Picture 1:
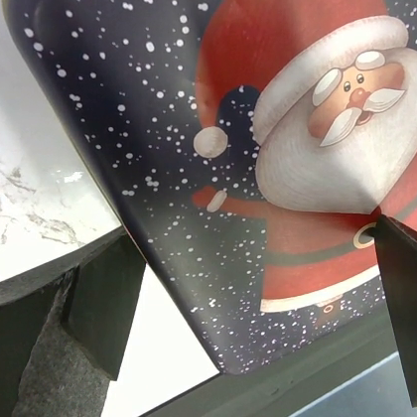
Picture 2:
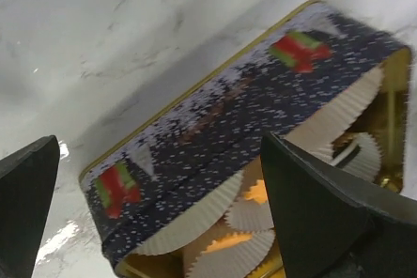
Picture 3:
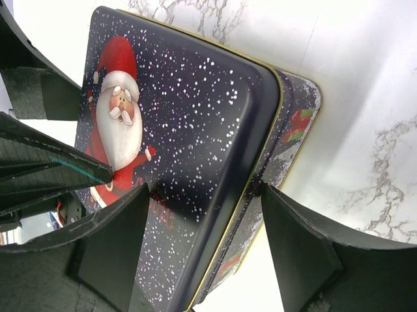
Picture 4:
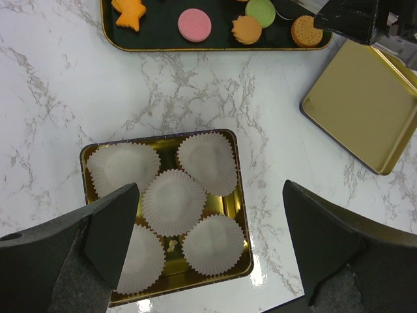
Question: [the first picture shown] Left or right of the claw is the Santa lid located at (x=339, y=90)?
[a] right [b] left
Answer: a

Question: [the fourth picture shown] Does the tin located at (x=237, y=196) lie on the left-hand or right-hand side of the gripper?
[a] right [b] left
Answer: a

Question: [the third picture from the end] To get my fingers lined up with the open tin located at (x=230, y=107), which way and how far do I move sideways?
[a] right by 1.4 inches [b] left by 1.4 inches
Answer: a

